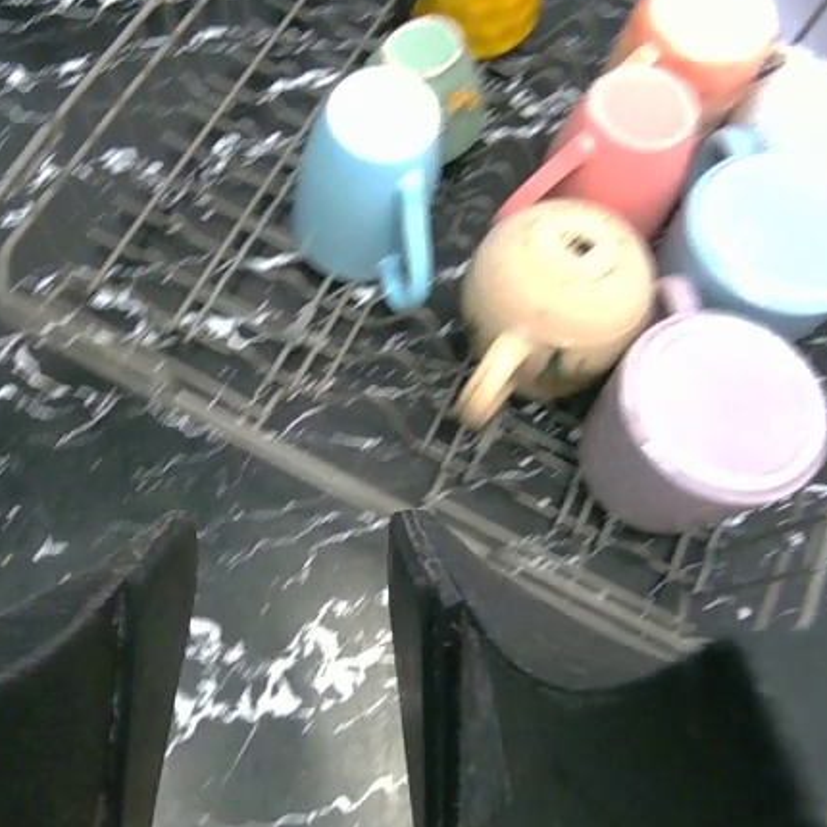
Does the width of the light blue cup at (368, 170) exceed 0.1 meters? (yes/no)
no
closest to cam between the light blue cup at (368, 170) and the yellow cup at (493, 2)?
the light blue cup
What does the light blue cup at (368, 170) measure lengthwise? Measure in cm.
12.1 centimeters
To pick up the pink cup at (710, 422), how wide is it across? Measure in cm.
10.0 centimeters
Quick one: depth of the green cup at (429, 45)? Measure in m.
0.453 meters
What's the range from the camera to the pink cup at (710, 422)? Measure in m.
0.356 meters
